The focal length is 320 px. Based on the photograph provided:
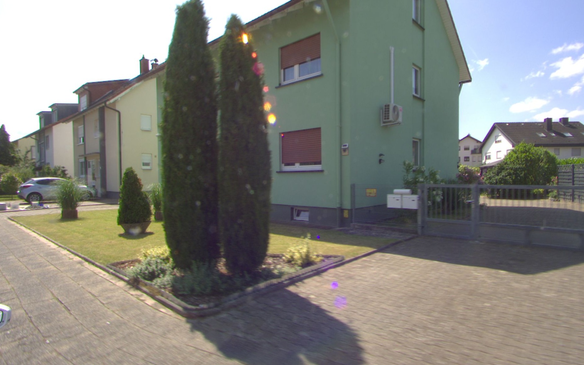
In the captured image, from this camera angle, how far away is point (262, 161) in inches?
165

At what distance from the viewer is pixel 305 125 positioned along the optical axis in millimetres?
9984

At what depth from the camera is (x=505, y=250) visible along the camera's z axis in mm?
6108

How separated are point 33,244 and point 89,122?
843 inches

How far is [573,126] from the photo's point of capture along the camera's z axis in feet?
186

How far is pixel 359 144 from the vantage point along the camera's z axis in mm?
9263

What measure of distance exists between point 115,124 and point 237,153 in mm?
21560

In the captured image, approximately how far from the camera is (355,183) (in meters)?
9.11

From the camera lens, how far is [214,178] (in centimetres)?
454

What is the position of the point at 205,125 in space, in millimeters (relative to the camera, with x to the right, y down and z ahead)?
(-1164, -740, 4366)

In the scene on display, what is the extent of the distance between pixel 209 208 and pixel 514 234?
595 centimetres

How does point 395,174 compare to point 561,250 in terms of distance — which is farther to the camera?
point 395,174

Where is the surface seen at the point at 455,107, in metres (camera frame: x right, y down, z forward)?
(7.97, -3.53, 15.67)

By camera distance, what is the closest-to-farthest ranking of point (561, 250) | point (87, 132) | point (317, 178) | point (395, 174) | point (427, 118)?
1. point (561, 250)
2. point (317, 178)
3. point (395, 174)
4. point (427, 118)
5. point (87, 132)

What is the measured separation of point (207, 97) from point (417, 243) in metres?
5.17

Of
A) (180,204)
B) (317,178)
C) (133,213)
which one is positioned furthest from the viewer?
(317,178)

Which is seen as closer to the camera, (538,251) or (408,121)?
(538,251)

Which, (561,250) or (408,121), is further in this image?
(408,121)

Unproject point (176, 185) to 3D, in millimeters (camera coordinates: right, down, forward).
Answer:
(-1497, 36, 4218)

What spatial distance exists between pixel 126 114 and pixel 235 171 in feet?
70.9

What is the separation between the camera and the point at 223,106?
4151mm

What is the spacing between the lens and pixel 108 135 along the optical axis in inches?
915

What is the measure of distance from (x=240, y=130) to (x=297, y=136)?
20.9 feet
